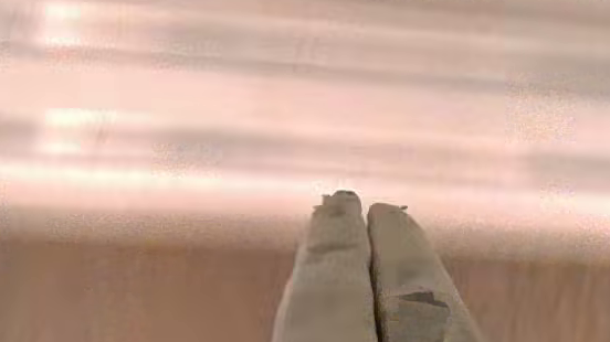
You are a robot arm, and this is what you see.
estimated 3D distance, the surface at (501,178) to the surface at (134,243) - 17.1 centimetres.
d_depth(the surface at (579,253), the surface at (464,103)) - 8.1 centimetres.
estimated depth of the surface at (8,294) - 33.1 centimetres.
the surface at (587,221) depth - 30.8 centimetres.
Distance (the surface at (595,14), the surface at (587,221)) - 8.5 centimetres.
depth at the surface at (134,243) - 33.9 centimetres.
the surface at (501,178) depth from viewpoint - 29.9 centimetres.
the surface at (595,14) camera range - 29.6 centimetres.
